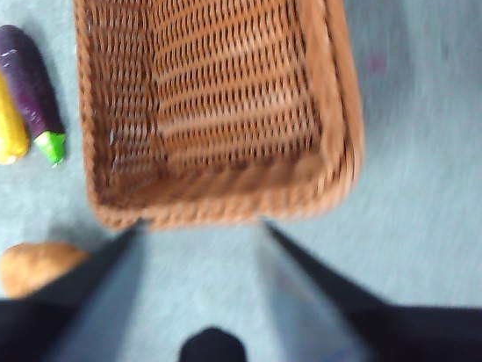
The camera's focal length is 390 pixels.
(1) Should the jaws be shifted right to match up with the eggplant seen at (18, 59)? Reply YES or NO.
Solution: NO
(2) How far does the eggplant lie from the point of view of this shot?
Solution: ~39.5 centimetres
(3) To point the jaws dead-on at the basket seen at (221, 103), how much should they move horizontally and vertically in the end effector's frame?
Solution: Right 0.9 centimetres, up 0.1 centimetres
